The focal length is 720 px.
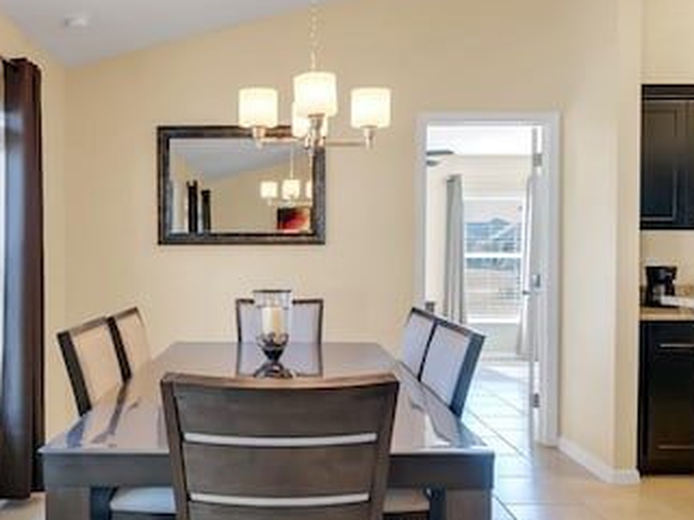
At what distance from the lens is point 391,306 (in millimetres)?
4941

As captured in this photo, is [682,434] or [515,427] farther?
[515,427]

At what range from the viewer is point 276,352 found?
2788 millimetres

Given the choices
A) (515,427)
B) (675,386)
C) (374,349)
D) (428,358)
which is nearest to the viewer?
(428,358)

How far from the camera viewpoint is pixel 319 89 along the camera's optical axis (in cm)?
276

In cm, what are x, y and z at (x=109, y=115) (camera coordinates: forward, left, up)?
(473, 162, 98)

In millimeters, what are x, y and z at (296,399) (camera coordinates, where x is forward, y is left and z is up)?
(1500, 111, -295)

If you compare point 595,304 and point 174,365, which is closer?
point 174,365

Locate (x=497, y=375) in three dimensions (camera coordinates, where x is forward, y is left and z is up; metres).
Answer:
(7.62, -1.53, -1.21)

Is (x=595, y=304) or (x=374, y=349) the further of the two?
(x=595, y=304)

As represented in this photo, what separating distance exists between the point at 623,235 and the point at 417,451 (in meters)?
2.79

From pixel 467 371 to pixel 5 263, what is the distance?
8.03 feet

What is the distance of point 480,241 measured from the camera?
8883 mm

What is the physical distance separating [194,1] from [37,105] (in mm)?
1089

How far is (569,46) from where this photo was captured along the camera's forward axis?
4.81 meters

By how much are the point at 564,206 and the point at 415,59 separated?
1.39 metres

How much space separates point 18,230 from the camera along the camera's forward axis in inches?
138

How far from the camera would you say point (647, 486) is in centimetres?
420

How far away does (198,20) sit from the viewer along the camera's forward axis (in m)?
4.46

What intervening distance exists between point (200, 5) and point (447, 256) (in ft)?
16.8

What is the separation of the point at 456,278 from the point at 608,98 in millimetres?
4533

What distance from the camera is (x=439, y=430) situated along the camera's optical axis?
6.62ft

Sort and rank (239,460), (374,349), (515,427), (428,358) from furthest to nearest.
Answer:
(515,427), (374,349), (428,358), (239,460)
